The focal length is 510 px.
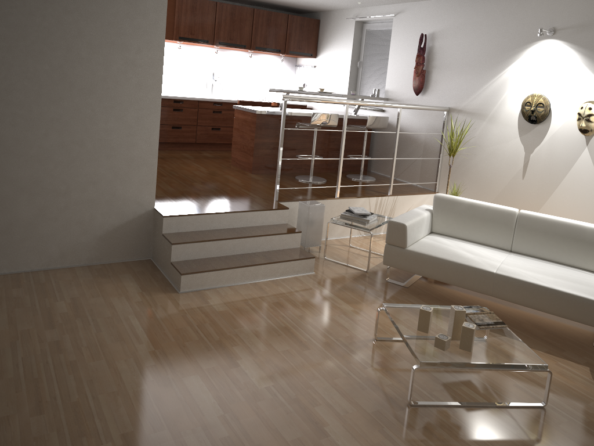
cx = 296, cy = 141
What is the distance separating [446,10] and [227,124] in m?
3.60

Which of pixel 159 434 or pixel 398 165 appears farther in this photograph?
pixel 398 165

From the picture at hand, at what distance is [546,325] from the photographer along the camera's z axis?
384cm

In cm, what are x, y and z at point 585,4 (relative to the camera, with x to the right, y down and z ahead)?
(270, -129, 476)

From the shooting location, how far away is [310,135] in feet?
21.8

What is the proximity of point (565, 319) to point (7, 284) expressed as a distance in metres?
4.21

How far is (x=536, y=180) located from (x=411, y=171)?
1.75 m

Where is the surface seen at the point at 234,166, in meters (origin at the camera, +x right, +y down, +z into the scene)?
(-0.83, 0.32, 6.68)

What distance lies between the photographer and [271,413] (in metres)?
2.54

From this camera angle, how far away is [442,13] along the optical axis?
623 cm

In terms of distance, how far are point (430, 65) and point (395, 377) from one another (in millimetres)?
4275

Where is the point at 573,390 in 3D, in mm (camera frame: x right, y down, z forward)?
(1633, 1466, 2995)

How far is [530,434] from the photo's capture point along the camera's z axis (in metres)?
2.56

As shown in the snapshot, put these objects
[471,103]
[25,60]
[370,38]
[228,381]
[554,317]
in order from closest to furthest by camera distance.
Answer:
[228,381] < [25,60] < [554,317] < [471,103] < [370,38]

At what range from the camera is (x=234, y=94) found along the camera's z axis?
336 inches

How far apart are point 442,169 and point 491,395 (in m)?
3.56

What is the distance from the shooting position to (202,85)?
26.6ft

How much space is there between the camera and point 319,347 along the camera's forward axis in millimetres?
3205

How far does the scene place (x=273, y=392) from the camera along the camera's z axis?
271cm

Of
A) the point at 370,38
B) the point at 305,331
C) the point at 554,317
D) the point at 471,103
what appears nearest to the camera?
the point at 305,331

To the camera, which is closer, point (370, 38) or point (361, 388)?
point (361, 388)

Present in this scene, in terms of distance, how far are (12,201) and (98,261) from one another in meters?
0.83

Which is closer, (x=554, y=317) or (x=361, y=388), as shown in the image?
(x=361, y=388)
